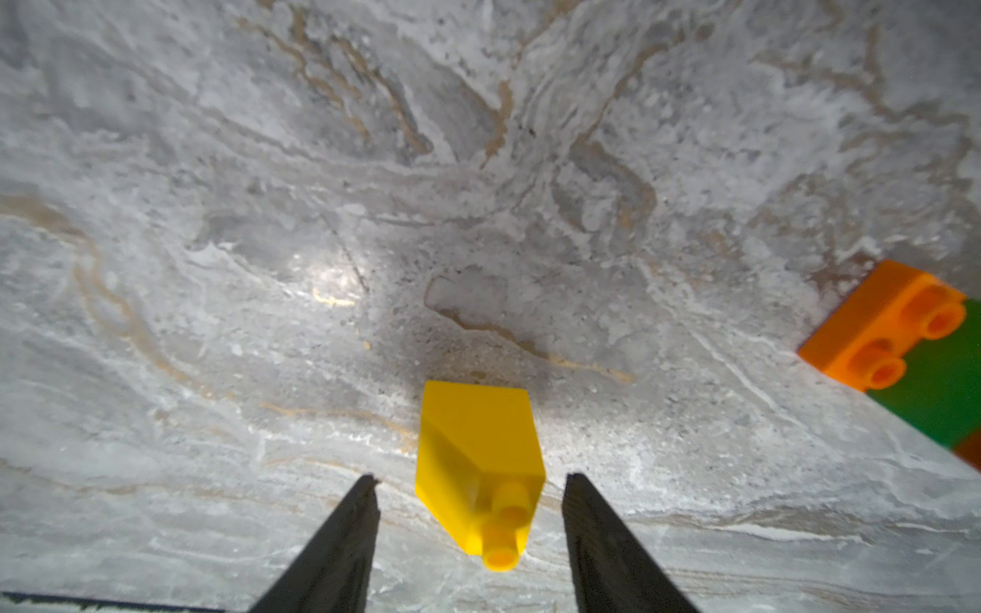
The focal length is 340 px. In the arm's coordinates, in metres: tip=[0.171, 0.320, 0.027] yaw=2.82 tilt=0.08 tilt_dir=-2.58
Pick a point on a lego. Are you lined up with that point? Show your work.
Lego: at (478, 467)
Where the gripper would land: (474, 437)
Error right in the picture ≈ -0.001 m
Error up in the picture ≈ 0.021 m (as if seen from straight overhead; perspective puts the point's pixel below the landing spot)
Picture right, in the arm's axes = (cos(yaw), sin(yaw)) = (cos(2.82), sin(2.82)) = (-0.949, 0.316)
Picture up, in the arm's axes = (-sin(yaw), cos(yaw)) = (-0.316, -0.949)
Move = error right * picture right + error up * picture up = -0.001 * (-0.949, 0.316) + 0.021 * (-0.316, -0.949) = (-0.006, -0.020) m
Goal = tip + move = (0.171, 0.320) + (-0.006, -0.020) = (0.165, 0.300) m
Distance to move = sqrt((-0.006)^2 + (-0.020)^2) = 0.021 m
Lined up (within 0.02 m)? 0.021 >= 0.02, so no
